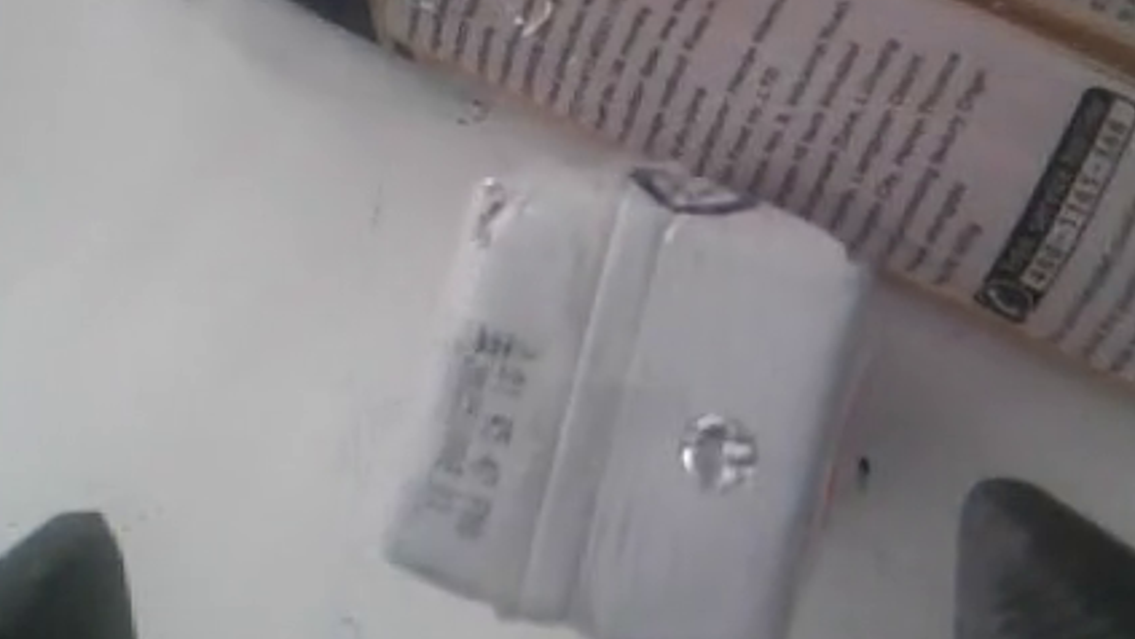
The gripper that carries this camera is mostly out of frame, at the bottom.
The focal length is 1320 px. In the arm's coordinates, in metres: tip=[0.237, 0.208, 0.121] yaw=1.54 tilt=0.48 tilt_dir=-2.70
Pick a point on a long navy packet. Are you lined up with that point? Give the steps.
Long navy packet: at (868, 68)
Going straight down, the gripper lands at: (555, 595)
Gap right in the image ≈ 0.034 m
Gap up in the image ≈ 0.067 m
Image right, in the arm's axes = (cos(yaw), sin(yaw)) = (cos(1.54), sin(1.54)) = (0.031, 1.000)
Image up, in the arm's axes = (-sin(yaw), cos(yaw)) = (-1.000, 0.031)
Move = gap right × image right + gap up × image up = 0.034 × (0.031, 1.000) + 0.067 × (-1.000, 0.031) = (-0.066, 0.036) m
Target = tip + move = (0.237, 0.208) + (-0.066, 0.036) = (0.171, 0.244) m
Length of the move = √((-0.066)² + 0.036²) = 0.075 m
Lined up (within 0.02 m)? 0.075 ≥ 0.02, so no
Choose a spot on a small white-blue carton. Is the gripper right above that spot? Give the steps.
Small white-blue carton: at (629, 425)
Going straight down, the gripper lands at: (555, 595)
Gap right in the image ≈ 0.007 m
Gap up in the image ≈ 0.017 m
Image right, in the arm's axes = (cos(yaw), sin(yaw)) = (cos(1.54), sin(1.54)) = (0.031, 1.000)
Image up, in the arm's axes = (-sin(yaw), cos(yaw)) = (-1.000, 0.031)
Move = gap right × image right + gap up × image up = 0.007 × (0.031, 1.000) + 0.017 × (-1.000, 0.031) = (-0.017, 0.008) m
Target = tip + move = (0.237, 0.208) + (-0.017, 0.008) = (0.220, 0.216) m
Length of the move = √((-0.017)² + 0.008²) = 0.019 m
Lined up (within 0.02 m)? 0.019 < 0.02, so yes
